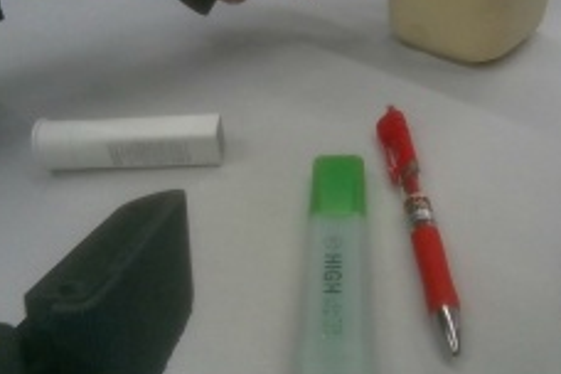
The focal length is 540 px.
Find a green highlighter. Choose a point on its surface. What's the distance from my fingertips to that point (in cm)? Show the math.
Where the fingertips would meet: pixel (373, 216), depth: about 11.2 cm
Green highlighter: pixel (335, 284), depth: about 19.0 cm
Forward = object depth - fingertip depth = 19.0 - 11.2 = 7.8 cm
Right of the fingertips: about -0.7 cm
Down from the fingertips: about 2.9 cm
Distance = sqrt(forward^2 + right^2 + down^2) = sqrt(7.8^2 + (-0.7)^2 + 2.9^2) = 8.4 cm
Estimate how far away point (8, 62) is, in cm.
36.2
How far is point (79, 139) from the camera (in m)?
0.257
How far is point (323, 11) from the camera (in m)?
0.404
